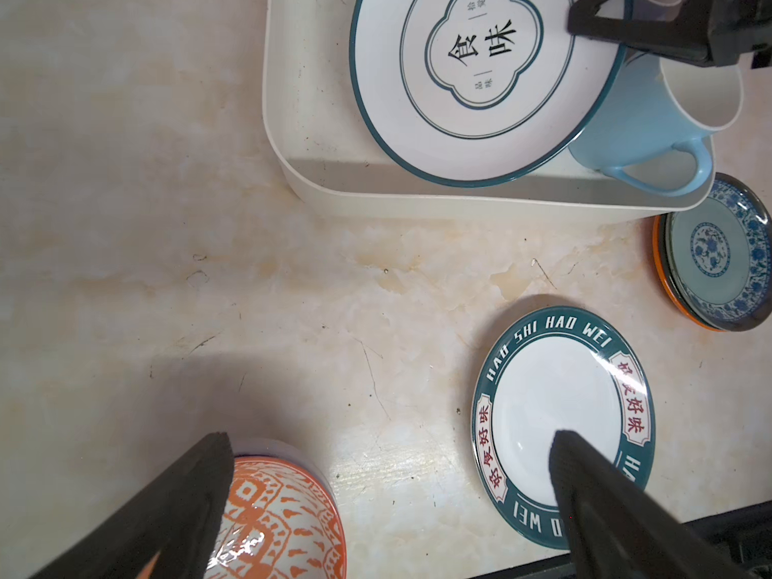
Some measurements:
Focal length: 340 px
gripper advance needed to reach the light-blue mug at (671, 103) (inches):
8
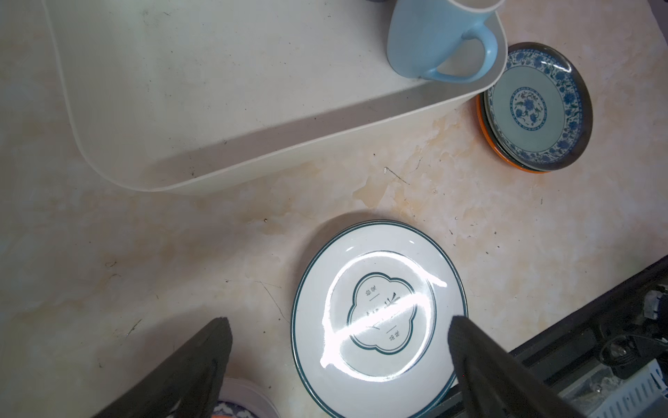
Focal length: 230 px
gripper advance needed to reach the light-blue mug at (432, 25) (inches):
7
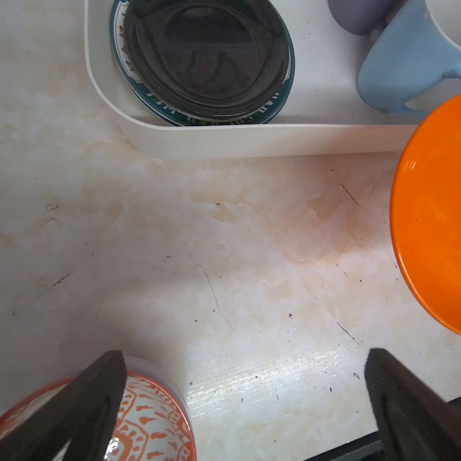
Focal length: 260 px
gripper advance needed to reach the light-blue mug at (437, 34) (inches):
8
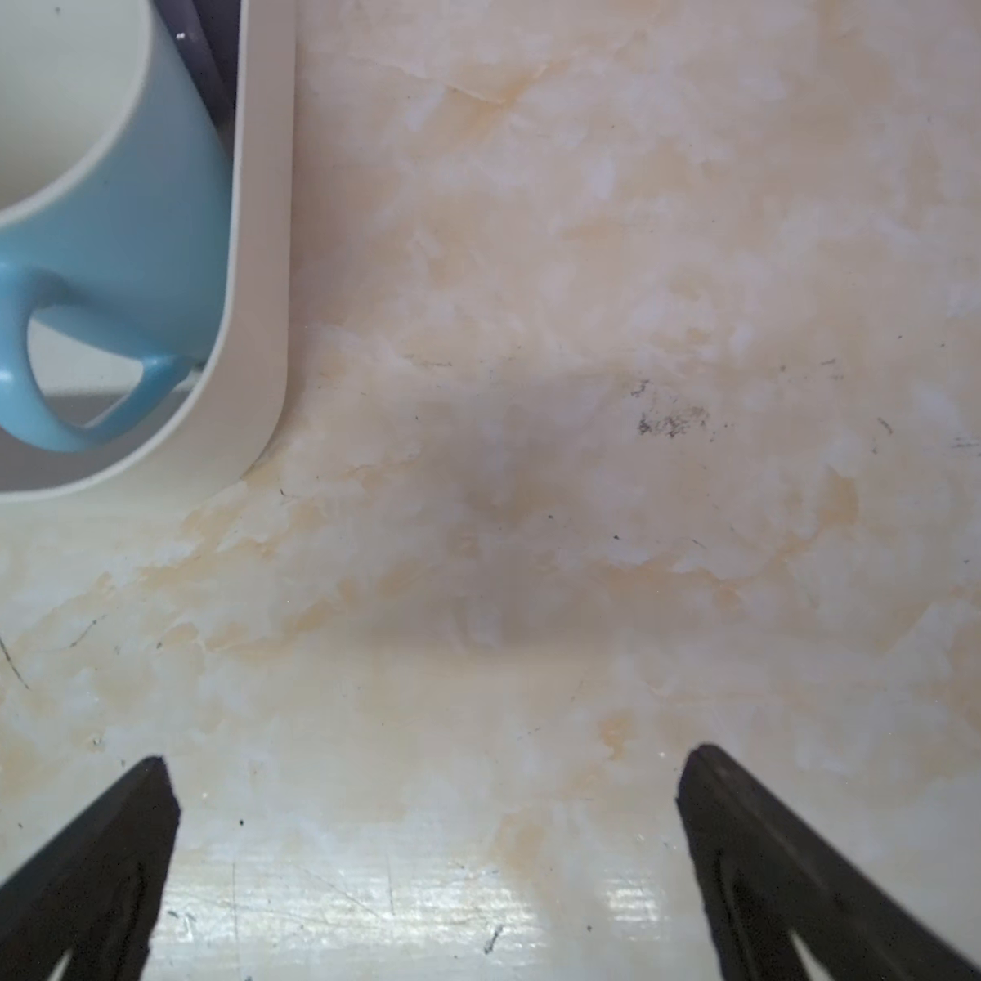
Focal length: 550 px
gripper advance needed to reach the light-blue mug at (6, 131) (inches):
5
